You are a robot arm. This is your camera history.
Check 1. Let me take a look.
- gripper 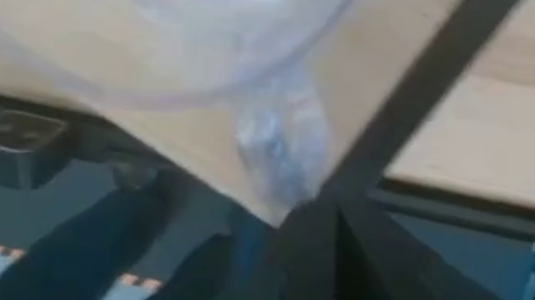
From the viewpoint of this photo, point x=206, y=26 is 16.3 centimetres away.
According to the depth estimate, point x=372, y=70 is 15.7 centimetres from the camera.
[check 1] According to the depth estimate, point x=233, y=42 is 16.3 centimetres from the camera.
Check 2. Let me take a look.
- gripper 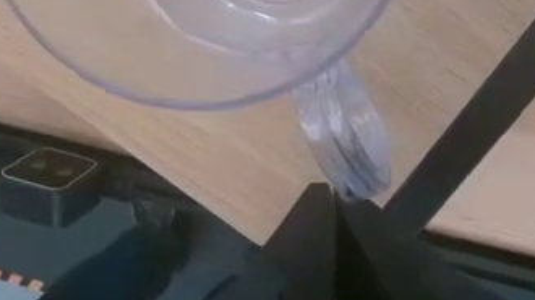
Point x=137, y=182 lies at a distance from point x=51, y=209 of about 5.6 centimetres.
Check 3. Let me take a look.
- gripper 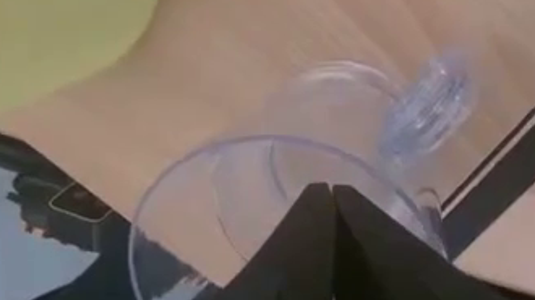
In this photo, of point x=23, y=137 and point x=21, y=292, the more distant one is point x=21, y=292.
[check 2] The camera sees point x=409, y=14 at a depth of 15.1 centimetres.
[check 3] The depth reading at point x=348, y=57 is 18.2 centimetres.
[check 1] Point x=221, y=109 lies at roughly 17.0 centimetres from the camera.
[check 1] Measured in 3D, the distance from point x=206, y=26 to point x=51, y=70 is 5.4 centimetres.
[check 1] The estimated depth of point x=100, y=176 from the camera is 35.3 centimetres.
